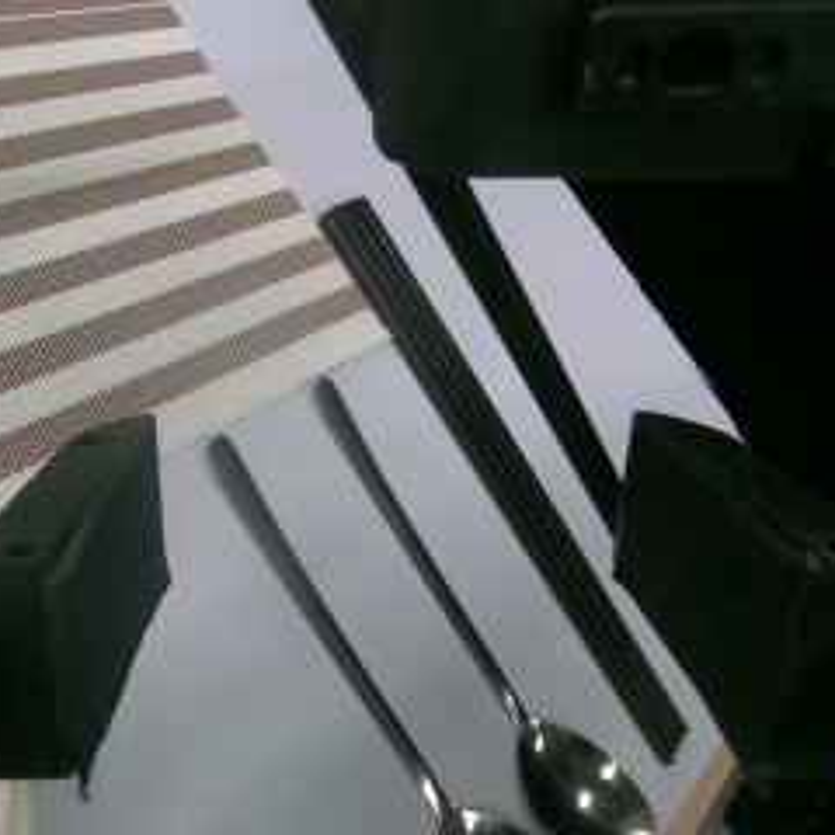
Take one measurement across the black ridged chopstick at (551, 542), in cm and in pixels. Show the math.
Actual span ≈ 24.0 cm
Edges: (339, 206), (679, 743)
Span in the image = sqrt((679 - 339)^2 + (743 - 206)^2) = 636 px
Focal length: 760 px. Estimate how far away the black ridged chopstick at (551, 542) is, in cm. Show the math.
Distance from the camera = focal length * actual span / span in the image = 760 * 24.0 / 636 = 28.7 cm
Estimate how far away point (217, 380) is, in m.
0.246
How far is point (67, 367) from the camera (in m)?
0.223
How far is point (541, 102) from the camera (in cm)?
6.6
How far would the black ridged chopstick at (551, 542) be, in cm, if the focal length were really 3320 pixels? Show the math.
Distance from the camera = focal length * actual span / span in the image = 3320 * 24.0 / 636 = 125.3 cm
